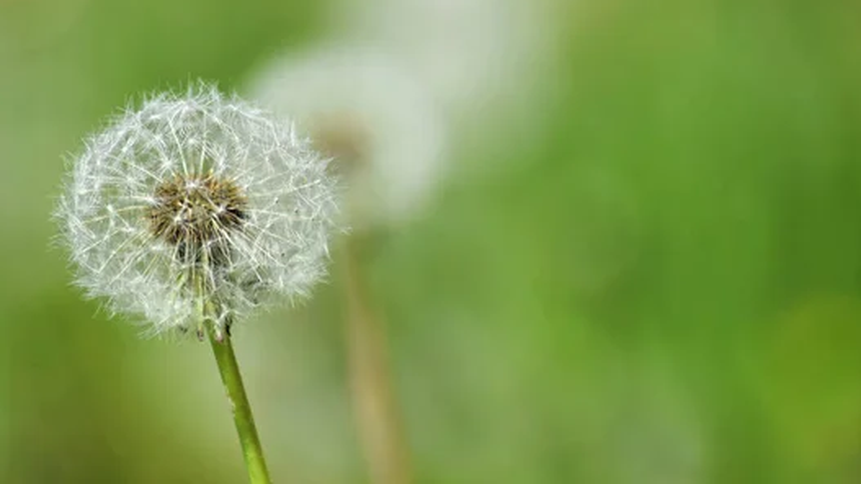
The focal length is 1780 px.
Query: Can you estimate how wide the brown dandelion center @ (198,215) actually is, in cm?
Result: 1.6 cm.
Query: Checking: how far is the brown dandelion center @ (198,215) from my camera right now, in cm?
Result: 28.2 cm.
